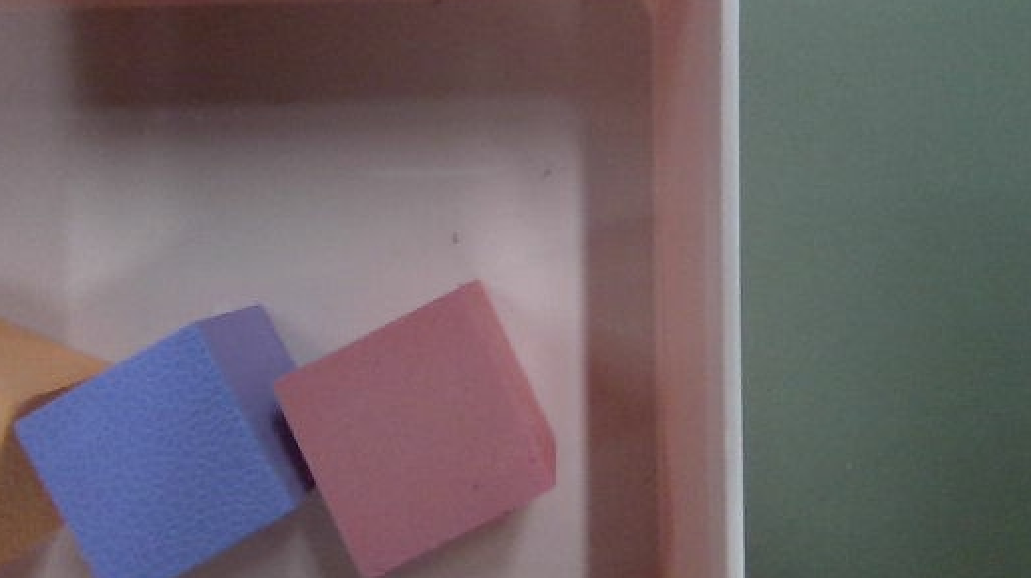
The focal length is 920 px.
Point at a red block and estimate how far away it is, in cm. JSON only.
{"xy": [420, 428], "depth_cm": 26.7}
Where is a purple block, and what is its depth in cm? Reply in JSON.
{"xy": [163, 461], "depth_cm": 26.8}
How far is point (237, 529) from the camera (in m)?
0.266
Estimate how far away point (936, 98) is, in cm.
32.1
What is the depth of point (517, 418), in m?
0.266
